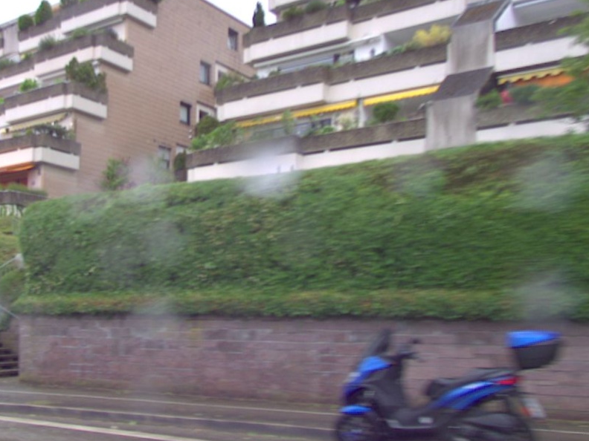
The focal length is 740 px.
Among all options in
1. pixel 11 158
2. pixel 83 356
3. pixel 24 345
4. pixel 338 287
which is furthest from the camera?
pixel 11 158

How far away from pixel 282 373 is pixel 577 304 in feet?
13.8

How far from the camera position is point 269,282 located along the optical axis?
12.1 m

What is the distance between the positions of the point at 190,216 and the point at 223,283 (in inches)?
50.0

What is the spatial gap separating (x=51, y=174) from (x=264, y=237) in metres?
23.2

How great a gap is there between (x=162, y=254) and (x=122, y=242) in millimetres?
921

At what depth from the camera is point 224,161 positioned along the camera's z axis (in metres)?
26.7

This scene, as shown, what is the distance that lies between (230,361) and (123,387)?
2274 mm

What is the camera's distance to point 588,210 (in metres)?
10.2

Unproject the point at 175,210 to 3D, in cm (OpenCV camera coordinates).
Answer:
(-209, -18, 1292)

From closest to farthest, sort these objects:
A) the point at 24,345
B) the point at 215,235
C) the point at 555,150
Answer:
the point at 555,150
the point at 215,235
the point at 24,345

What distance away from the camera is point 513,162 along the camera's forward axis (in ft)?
35.6

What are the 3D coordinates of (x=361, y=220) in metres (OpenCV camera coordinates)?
(0.94, 0.01, 11.47)

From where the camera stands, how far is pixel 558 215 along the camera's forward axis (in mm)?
10369

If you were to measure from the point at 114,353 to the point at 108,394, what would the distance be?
1.20 m

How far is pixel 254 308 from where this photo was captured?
11.9 metres

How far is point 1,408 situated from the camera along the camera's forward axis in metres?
10.5

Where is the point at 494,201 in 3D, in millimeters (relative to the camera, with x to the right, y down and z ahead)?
(2592, -211, 10643)

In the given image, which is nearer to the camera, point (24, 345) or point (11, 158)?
point (24, 345)

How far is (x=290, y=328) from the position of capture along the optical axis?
11773 mm

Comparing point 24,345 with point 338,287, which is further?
point 24,345

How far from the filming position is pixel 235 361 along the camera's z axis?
475 inches

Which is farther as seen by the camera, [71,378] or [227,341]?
[71,378]
